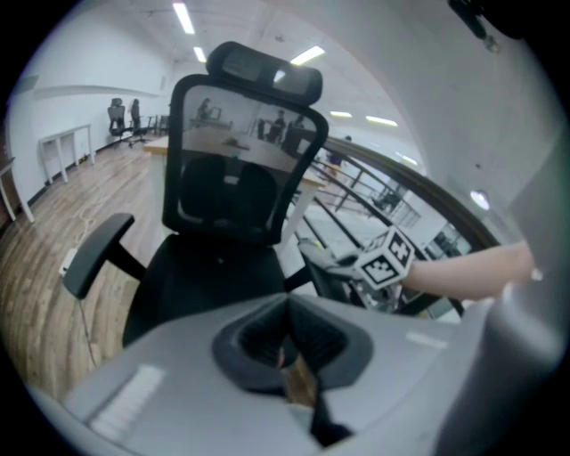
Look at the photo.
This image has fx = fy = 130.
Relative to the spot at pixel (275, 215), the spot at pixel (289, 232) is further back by 37.3 centimetres.
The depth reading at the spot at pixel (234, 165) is 37.5 centimetres.
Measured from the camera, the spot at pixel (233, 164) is 37.3 centimetres away.
